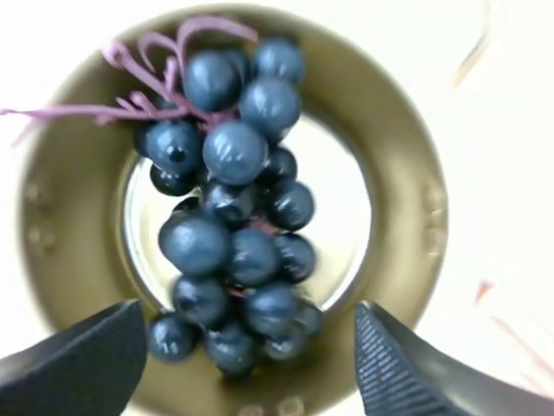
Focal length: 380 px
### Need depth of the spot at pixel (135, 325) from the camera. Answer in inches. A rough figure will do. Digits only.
4

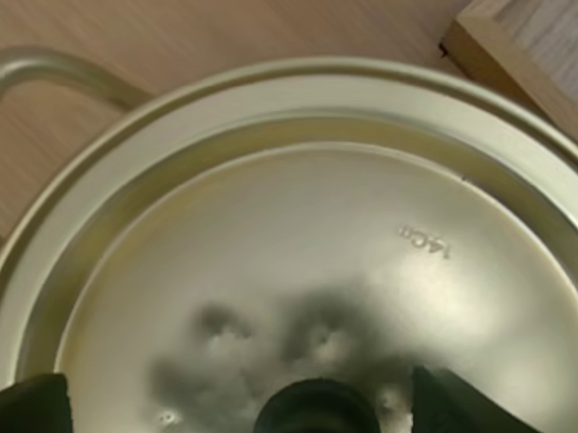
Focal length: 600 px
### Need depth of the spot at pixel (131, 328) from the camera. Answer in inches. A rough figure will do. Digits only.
6

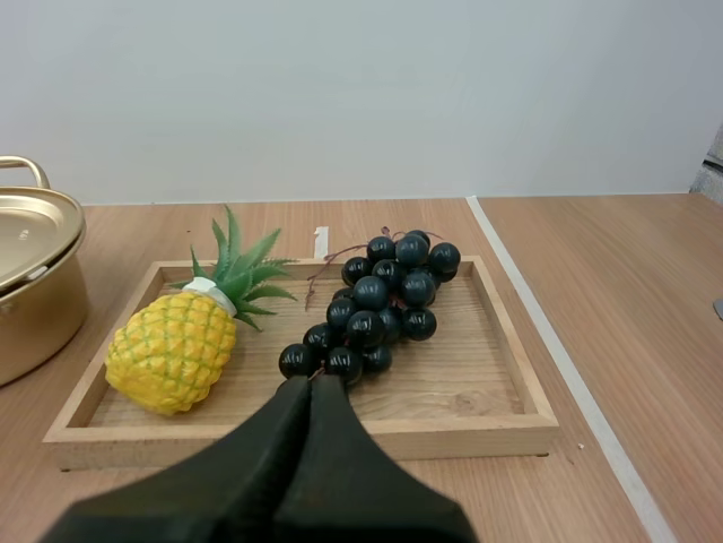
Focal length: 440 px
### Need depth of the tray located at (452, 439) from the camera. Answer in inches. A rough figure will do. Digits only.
9

